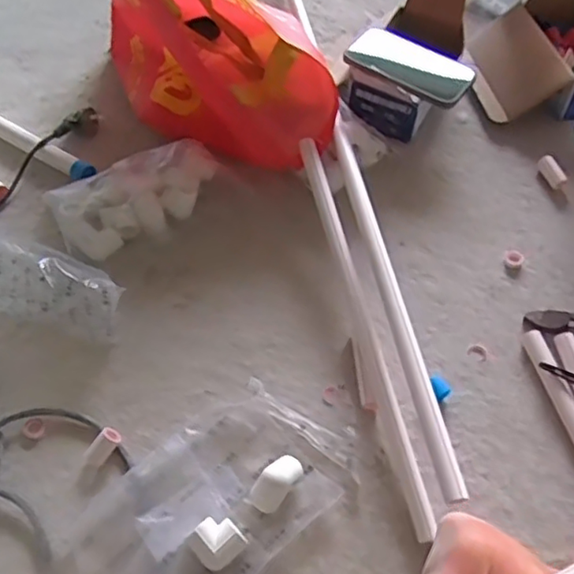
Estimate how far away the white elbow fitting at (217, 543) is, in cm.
54.3
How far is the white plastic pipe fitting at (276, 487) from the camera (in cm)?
56.6
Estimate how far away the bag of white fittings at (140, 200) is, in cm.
75.8
